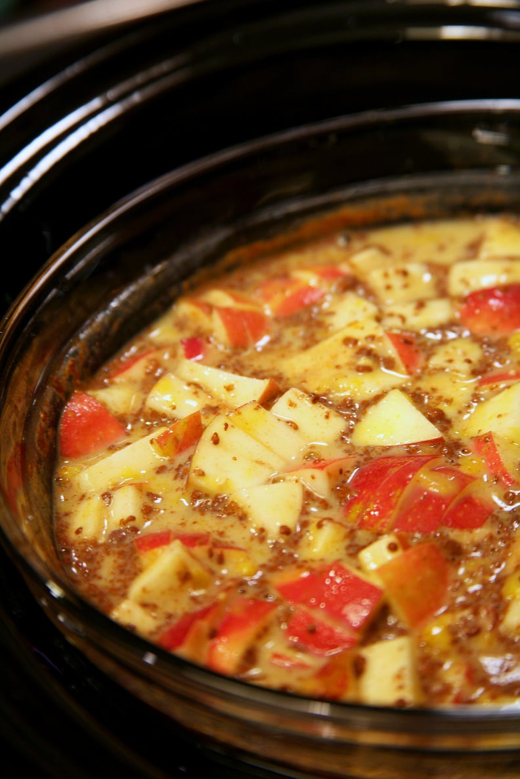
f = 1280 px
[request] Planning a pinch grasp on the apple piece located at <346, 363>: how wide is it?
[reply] Approximately 2.2 centimetres.
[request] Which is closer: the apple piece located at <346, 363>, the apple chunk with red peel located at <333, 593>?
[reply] The apple chunk with red peel is closer.
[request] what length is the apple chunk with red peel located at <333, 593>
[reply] 2.6 centimetres.
